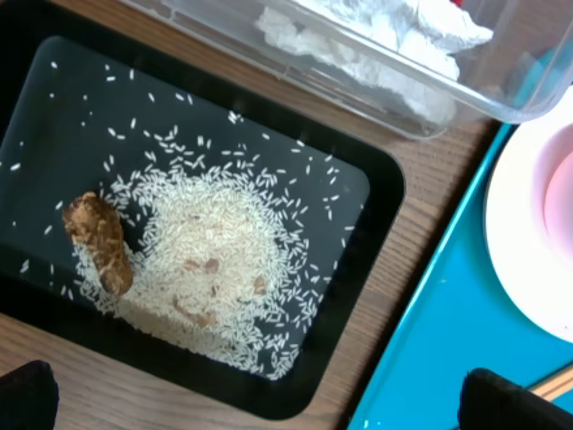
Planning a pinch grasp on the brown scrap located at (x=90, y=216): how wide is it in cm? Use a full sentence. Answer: Edge to edge, the brown scrap located at (x=90, y=216) spans 2.5 centimeters.
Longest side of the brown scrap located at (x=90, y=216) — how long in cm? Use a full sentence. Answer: The span of the brown scrap located at (x=90, y=216) along its longest direction is 6.5 centimeters.
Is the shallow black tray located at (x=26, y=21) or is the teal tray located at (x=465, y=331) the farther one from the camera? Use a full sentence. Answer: Comparing how far the shallow black tray located at (x=26, y=21) and the teal tray located at (x=465, y=331) are from the camera, the farther is the teal tray.
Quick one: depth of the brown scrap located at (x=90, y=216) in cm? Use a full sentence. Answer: In camera coordinates, the brown scrap located at (x=90, y=216) has a depth of 26.9 centimeters.
